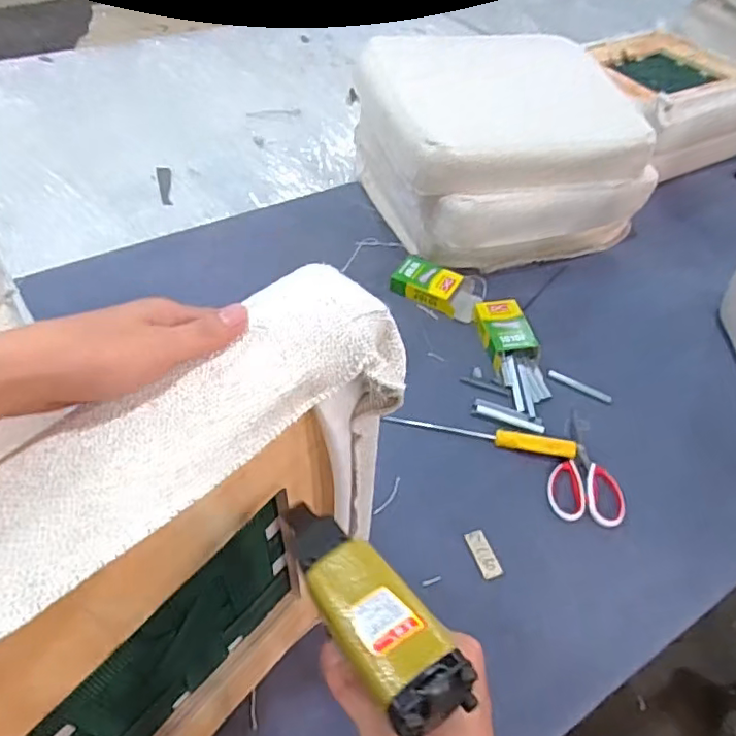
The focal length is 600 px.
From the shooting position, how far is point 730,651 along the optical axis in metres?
1.435

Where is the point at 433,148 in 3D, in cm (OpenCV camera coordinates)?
(10.3, -34.5, 94.5)

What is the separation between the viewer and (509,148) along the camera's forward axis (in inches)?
37.74

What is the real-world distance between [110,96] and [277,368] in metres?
1.663

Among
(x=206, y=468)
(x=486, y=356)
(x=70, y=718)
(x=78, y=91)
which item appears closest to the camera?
(x=206, y=468)

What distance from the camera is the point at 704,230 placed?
118.1 cm

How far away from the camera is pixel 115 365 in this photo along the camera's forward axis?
304 mm

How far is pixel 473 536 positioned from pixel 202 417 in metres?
0.531

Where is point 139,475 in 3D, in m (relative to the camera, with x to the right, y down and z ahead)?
(-0.116, 0.055, 0.305)

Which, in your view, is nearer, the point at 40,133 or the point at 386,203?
the point at 386,203

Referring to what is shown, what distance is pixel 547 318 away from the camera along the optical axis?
3.435 feet

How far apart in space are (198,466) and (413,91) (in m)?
0.904

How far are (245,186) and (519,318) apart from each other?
0.813 m

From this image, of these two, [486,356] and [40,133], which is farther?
[40,133]

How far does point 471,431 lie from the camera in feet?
2.857

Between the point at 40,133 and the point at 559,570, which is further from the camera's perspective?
the point at 40,133

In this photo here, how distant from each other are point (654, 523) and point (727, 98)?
3.094ft

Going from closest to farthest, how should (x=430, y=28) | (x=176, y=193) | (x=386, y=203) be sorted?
(x=386, y=203) → (x=176, y=193) → (x=430, y=28)

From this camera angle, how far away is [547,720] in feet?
2.201

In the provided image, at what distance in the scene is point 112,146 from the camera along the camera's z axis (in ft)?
4.959

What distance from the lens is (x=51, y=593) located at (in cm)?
26.7

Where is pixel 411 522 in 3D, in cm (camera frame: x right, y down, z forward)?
(5.7, 20.1, 78.3)
